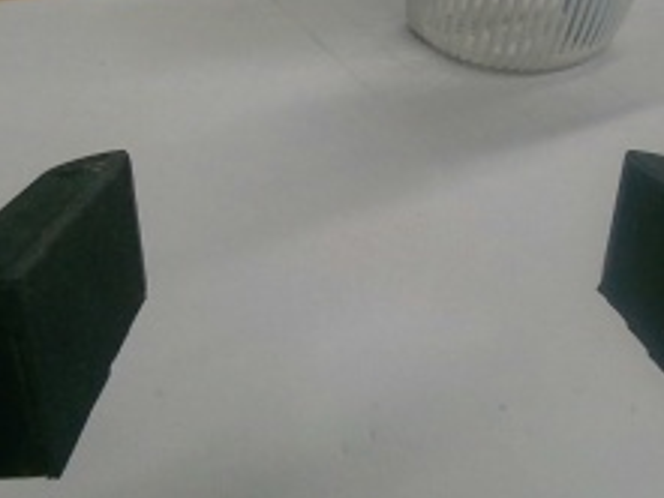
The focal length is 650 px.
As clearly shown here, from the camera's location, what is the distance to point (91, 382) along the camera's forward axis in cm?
8.8

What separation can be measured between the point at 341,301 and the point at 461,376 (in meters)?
0.048

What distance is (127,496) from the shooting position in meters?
0.173

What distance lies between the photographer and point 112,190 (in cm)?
9.4

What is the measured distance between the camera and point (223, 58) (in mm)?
330

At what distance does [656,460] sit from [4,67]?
313mm

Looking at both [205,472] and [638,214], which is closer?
[638,214]

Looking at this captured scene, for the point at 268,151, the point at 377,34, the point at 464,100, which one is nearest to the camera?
the point at 268,151

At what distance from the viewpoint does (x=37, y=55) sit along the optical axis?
12.44 inches

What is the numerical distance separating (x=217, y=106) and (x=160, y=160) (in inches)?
1.80

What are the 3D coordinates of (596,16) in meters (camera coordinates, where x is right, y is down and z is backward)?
(0.136, -0.120, -0.328)

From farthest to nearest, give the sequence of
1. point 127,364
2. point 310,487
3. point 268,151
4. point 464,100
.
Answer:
1. point 464,100
2. point 268,151
3. point 127,364
4. point 310,487

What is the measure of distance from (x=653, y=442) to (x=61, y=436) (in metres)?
0.180

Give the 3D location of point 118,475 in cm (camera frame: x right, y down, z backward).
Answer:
(-5.7, 6.1, -17.7)

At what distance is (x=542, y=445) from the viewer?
194mm

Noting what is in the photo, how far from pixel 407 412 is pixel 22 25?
0.282m

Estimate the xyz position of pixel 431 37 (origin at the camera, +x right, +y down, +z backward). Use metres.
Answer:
(0.053, -0.113, -0.345)

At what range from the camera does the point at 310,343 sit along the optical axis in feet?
0.699

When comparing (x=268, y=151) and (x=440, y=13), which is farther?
(x=440, y=13)

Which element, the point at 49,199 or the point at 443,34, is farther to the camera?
the point at 443,34

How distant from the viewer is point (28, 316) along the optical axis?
0.238ft

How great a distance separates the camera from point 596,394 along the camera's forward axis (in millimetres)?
208
